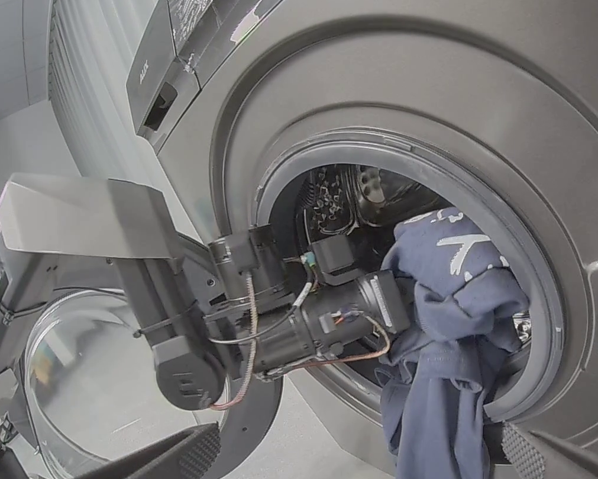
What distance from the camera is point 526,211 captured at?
140 mm

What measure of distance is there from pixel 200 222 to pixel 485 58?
0.40 metres

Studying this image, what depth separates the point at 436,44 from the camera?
130 millimetres

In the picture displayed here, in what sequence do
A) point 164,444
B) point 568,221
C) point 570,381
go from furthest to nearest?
point 570,381
point 568,221
point 164,444

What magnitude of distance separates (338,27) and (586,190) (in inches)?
6.31

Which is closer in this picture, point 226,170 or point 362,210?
point 226,170

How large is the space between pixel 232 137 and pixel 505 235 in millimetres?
251

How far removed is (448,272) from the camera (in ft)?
0.64

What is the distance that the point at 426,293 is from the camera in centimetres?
21.4

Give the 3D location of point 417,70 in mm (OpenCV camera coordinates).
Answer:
(60, -92, 147)

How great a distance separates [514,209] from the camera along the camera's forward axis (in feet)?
0.47

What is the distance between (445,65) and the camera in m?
0.13

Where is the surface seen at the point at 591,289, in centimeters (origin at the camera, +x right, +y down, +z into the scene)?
(16.4, 2.5, 12.5)

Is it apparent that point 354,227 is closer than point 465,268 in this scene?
No

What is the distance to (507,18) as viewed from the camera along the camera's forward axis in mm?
99

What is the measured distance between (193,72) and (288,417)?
33.28 inches

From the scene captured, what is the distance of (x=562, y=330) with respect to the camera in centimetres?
14.2

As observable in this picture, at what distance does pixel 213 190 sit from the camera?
0.36 meters

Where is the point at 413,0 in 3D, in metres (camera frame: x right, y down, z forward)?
(0.050, -0.118, 0.123)

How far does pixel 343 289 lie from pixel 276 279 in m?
0.06

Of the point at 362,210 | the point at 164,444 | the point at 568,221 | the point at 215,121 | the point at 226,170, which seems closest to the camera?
the point at 164,444

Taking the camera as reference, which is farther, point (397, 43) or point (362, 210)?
point (362, 210)

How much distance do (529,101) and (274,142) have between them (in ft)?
0.64
